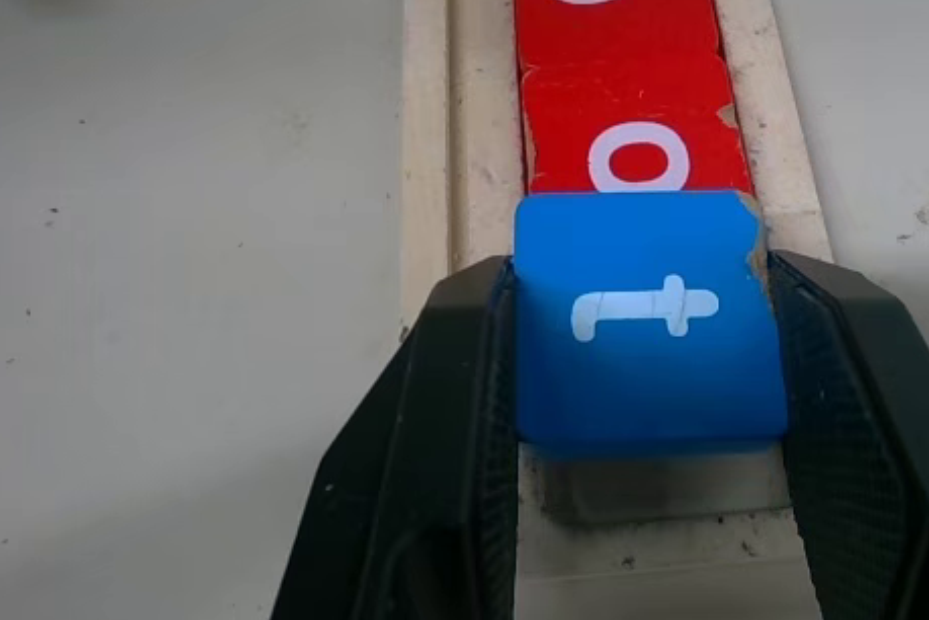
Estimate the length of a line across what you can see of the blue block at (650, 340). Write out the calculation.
Actual size: about 3.0 cm
Edges: (648, 193), (652, 455)
Apparent size = sqrt((652 - 648)^2 + (455 - 193)^2) = 262 px
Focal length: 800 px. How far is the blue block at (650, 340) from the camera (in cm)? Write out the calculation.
Depth = focal length * actual size / apparent size = 800 * 3.0 / 262 = 9.2 cm
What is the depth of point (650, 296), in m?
0.09
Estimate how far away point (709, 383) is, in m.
0.09
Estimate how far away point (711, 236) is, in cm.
9.4
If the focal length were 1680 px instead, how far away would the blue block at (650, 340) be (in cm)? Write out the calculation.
Depth = focal length * actual size / apparent size = 1680 * 3.0 / 262 = 19.2 cm
